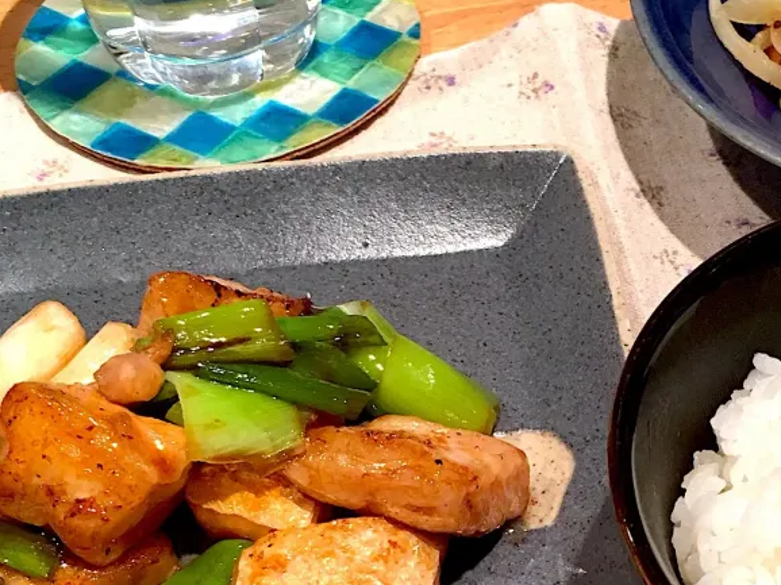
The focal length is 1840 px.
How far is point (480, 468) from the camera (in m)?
0.36
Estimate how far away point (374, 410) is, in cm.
38.6
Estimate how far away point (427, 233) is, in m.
0.42
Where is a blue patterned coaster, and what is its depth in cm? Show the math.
Location: (233, 120)
Endpoints: (30, 108), (415, 52)
Apparent span = sqrt((415 - 30)^2 + (108 - 52)^2) = 389 px
Physical span ≈ 10.1 cm
Distance = focal length * physical span / apparent span = 1840 * 10.1 / 389 = 47.8 cm
